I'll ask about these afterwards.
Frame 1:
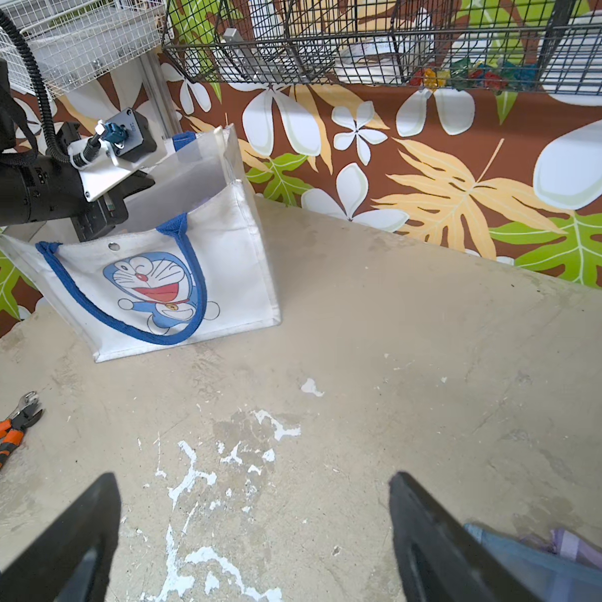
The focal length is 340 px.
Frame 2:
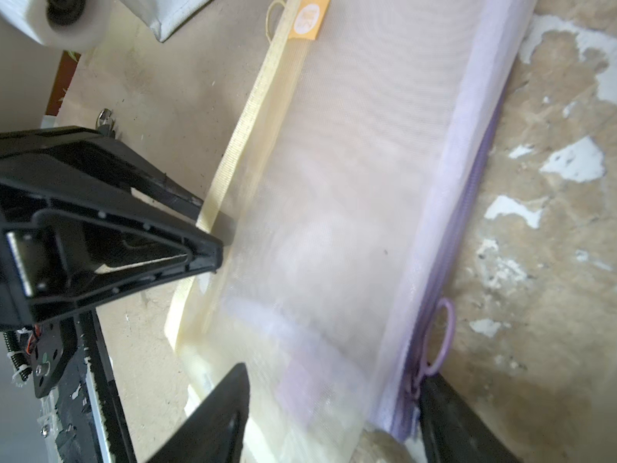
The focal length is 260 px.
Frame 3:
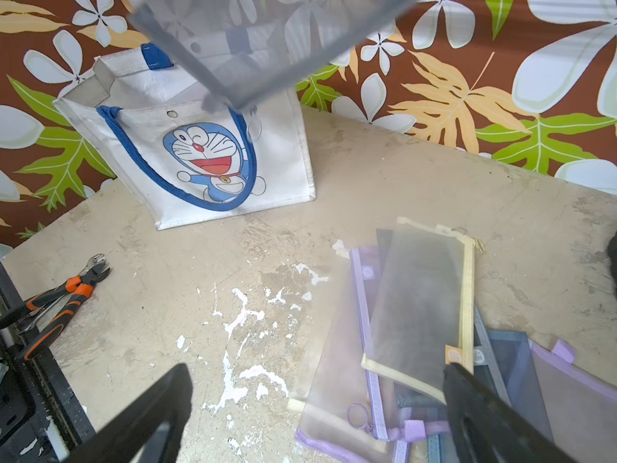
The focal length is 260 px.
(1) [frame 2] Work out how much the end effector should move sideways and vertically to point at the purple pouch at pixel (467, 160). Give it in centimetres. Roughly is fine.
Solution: right: 5 cm, then up: 7 cm
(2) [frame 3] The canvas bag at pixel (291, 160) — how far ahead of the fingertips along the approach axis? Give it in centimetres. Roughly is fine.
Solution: 39 cm
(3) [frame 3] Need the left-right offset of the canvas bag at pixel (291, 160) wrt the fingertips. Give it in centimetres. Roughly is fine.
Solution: left: 4 cm
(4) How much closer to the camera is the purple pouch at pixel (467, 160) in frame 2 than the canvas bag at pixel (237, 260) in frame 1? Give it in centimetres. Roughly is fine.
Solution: 35 cm
